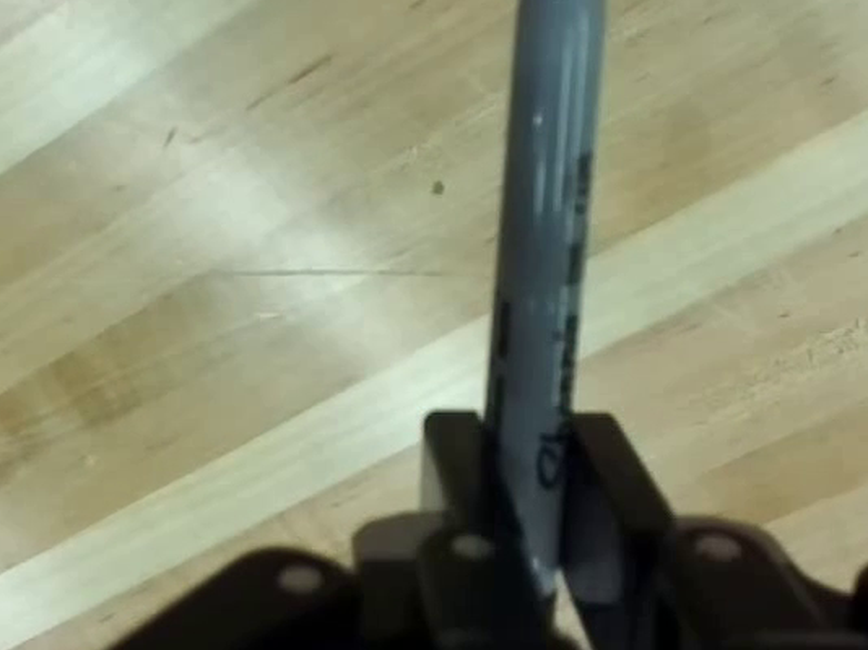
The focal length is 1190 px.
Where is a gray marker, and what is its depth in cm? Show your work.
Position in the image: (553, 104)
Edges: (497, 262), (581, 269)
Apparent size = sqrt((581 - 497)^2 + (269 - 262)^2) = 84 px
Physical size ≈ 1.1 cm
Depth = focal length * physical size / apparent size = 1190 * 1.1 / 84 = 15.6 cm
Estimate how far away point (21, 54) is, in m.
0.294
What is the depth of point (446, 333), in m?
0.323
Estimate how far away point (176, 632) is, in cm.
11.0
